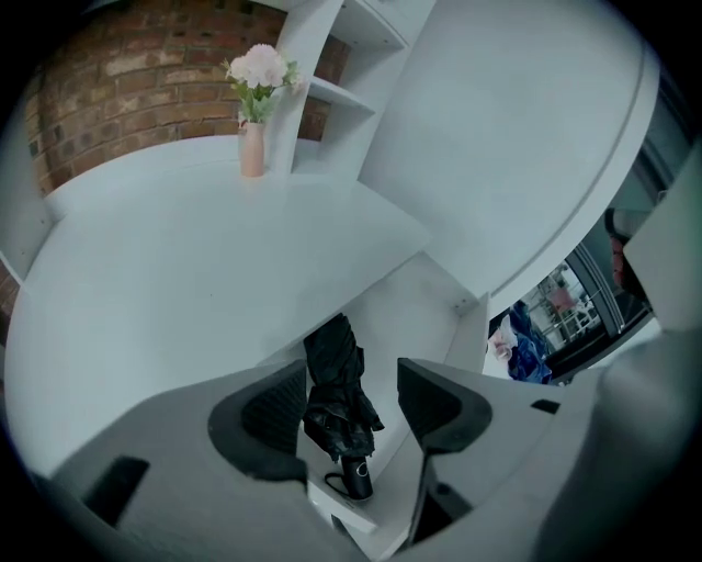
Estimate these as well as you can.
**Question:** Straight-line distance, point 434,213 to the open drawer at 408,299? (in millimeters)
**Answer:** 548 millimeters

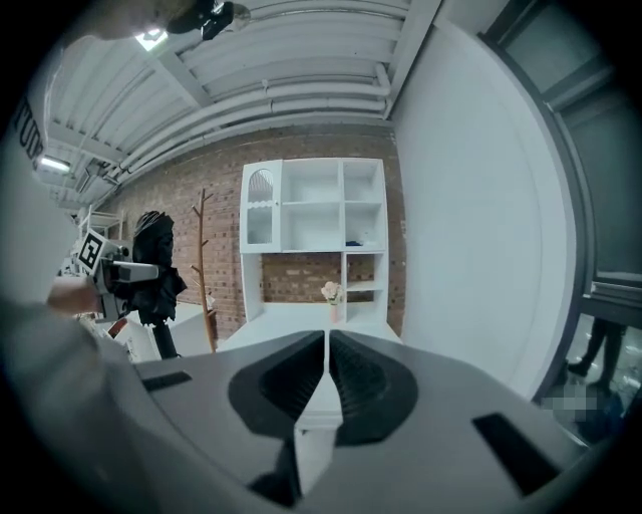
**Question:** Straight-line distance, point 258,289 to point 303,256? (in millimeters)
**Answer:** 471 millimeters

